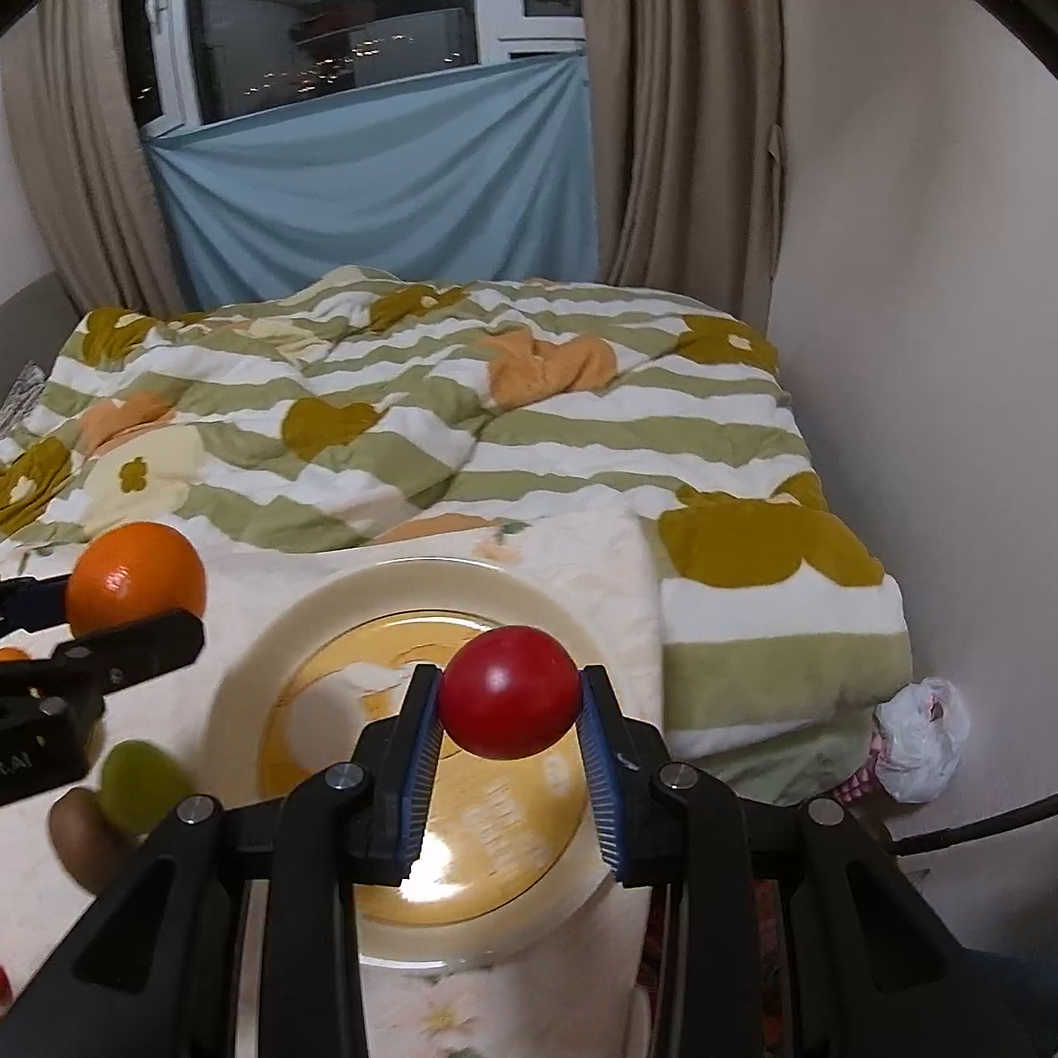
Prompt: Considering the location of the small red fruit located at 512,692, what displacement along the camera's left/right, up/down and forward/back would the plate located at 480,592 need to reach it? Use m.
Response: 0.015 to the right, then 0.010 down, then 0.154 back

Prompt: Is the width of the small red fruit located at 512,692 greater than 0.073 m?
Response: no

